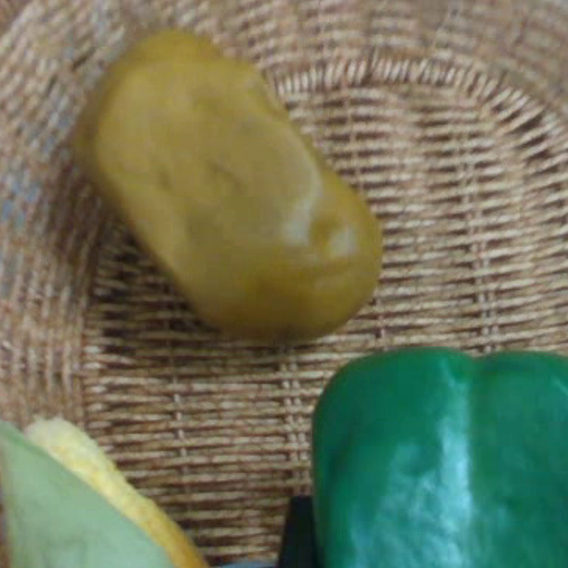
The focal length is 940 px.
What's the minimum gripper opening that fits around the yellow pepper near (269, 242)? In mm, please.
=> The yellow pepper near (269, 242): about 48 mm.
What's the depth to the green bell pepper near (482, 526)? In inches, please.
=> Roughly 5.6 in.
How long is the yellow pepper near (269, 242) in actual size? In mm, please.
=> Somewhere around 88 mm.
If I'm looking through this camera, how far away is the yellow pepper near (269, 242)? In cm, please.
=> Roughly 23.5 cm from the viewpoint.
